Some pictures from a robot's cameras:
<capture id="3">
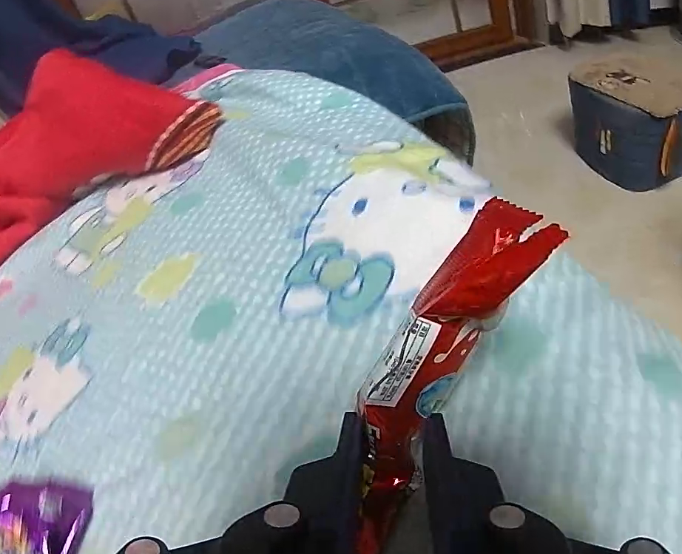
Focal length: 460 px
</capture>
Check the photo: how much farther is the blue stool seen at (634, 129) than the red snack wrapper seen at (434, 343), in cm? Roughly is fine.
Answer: Just about 68 cm.
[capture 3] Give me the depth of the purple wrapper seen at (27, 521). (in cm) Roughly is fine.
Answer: It's roughly 14 cm from the lens.
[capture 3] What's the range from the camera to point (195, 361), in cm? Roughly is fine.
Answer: Depth: 17 cm.
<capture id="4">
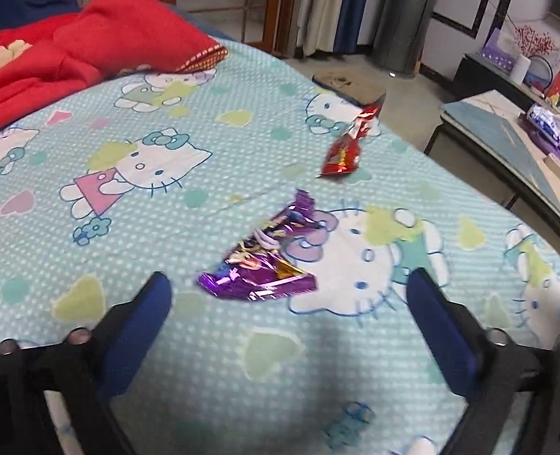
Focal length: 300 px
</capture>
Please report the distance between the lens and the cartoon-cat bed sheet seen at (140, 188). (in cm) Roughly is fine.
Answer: It's about 20 cm away.
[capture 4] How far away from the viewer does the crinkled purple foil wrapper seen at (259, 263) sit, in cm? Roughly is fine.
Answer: It's roughly 16 cm from the lens.
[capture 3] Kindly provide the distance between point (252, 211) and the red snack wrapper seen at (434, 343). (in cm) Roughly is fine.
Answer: Just about 14 cm.
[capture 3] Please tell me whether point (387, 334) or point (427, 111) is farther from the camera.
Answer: The farther one is point (427, 111).
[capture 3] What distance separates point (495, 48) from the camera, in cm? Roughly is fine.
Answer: The camera is 160 cm from point (495, 48).
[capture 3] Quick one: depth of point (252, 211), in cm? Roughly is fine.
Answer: Somewhere near 22 cm.
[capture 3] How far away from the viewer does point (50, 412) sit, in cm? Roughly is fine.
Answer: The camera is 18 cm from point (50, 412).
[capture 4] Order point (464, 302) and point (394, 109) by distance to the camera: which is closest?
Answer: Point (464, 302) is closest.
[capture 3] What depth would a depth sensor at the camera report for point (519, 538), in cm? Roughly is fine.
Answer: Estimated at 6 cm.
